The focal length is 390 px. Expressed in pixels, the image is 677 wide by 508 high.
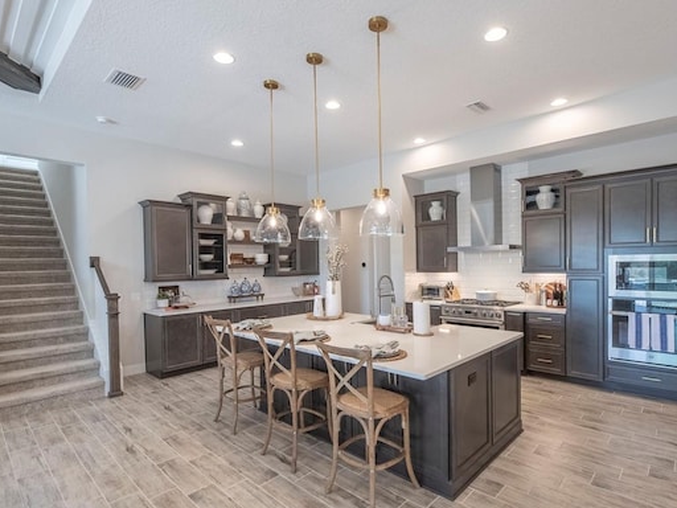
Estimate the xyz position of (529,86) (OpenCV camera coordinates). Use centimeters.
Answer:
(181, -158, 357)

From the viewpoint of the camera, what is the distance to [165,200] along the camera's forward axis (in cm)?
573

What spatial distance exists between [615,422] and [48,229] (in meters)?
7.93

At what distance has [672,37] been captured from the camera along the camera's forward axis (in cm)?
276

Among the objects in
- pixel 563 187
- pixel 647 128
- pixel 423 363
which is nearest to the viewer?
pixel 423 363

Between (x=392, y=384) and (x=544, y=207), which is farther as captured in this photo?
(x=544, y=207)

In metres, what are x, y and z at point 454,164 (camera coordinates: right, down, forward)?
(1.59, -1.22, 5.23)

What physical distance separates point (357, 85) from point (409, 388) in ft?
8.75

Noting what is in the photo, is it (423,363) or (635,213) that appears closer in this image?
(423,363)

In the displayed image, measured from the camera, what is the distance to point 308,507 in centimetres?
237

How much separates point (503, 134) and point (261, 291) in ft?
14.2

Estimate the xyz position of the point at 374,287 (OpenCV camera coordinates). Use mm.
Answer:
(756, 682, 7903)

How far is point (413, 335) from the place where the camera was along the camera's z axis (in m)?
3.14

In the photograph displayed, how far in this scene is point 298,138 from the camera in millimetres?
5249

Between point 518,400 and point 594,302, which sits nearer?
point 518,400

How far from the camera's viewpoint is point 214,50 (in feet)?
9.93

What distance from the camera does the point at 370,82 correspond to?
3.53m

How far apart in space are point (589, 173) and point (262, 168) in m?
4.95

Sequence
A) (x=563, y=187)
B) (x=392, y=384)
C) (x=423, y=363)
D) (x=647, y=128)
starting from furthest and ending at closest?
(x=563, y=187) > (x=647, y=128) > (x=392, y=384) > (x=423, y=363)

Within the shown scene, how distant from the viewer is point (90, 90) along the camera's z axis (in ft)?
12.4

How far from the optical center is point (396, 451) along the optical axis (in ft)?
8.87

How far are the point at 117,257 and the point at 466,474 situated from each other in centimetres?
482

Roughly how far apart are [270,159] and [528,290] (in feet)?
14.2
